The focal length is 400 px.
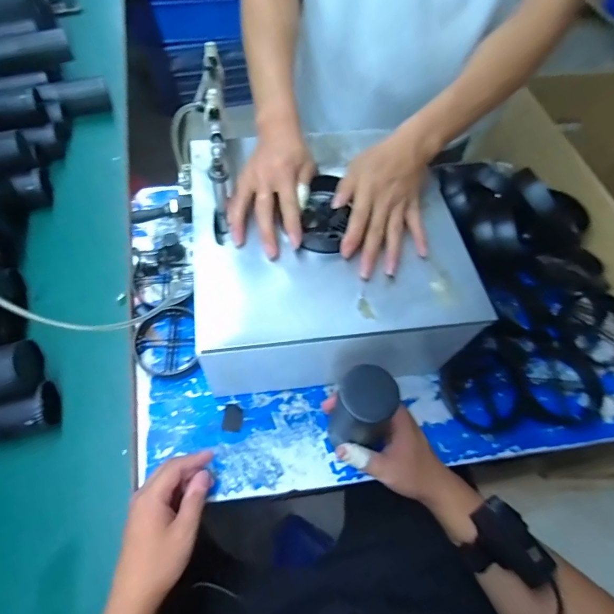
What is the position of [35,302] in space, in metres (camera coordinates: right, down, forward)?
(-0.374, -0.006, 0.515)

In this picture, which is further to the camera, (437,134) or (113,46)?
(113,46)

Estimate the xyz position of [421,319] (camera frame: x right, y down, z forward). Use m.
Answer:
(0.114, 0.012, 0.425)

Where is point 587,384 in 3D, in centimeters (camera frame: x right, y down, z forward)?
(36.3, 10.1, 57.1)

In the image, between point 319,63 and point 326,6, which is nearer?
point 326,6

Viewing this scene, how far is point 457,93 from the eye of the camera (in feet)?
1.576

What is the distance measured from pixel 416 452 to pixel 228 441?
218mm

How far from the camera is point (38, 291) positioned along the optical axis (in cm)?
52.6

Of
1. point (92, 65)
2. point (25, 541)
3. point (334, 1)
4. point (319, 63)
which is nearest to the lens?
point (25, 541)

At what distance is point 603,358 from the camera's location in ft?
1.999

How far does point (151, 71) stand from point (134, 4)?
22.9 cm

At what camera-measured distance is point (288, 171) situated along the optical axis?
0.428 meters

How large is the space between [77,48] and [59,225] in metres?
0.545

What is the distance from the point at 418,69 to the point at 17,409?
654mm

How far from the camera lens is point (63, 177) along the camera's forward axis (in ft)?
2.182

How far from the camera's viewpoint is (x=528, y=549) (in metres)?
0.389

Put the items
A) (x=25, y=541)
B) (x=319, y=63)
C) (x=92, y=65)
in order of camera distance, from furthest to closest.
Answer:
(x=92, y=65) → (x=319, y=63) → (x=25, y=541)

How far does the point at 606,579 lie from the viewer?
1.399 metres

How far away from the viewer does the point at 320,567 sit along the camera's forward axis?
0.486 m

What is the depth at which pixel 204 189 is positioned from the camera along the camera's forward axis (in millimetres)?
469

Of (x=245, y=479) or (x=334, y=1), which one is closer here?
(x=245, y=479)

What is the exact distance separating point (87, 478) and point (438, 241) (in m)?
0.491

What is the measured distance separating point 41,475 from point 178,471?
0.182 metres
